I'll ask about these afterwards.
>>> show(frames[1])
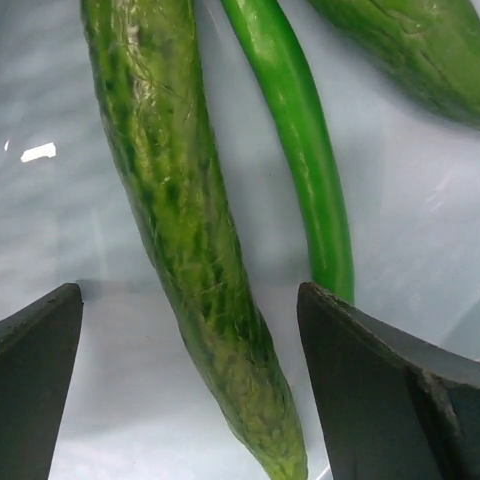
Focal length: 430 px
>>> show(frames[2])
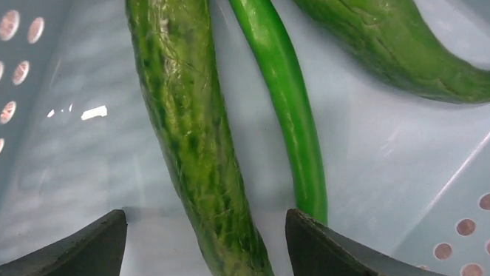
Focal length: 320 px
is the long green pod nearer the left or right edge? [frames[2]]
right
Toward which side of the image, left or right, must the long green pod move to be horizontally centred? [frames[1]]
left
